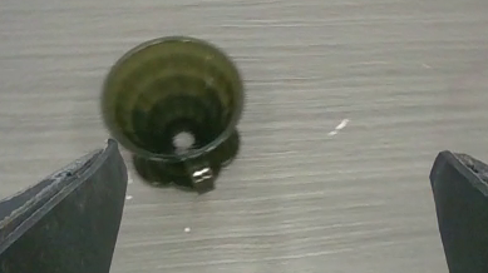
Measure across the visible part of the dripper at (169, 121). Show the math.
Physical span ≈ 12.4 cm
Edges: (161, 186), (180, 36)
Apparent span = √((180 − 161)² + (186 − 36)²) = 151 px
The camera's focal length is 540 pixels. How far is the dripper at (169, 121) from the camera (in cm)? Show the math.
Distance = focal length × physical span / apparent span = 540 × 12.4 / 151 = 44.3 cm
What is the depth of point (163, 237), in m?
0.430
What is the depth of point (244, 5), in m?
0.550
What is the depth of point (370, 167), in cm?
47.5
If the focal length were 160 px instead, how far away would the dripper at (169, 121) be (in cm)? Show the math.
Distance = focal length × physical span / apparent span = 160 × 12.4 / 151 = 13.1 cm
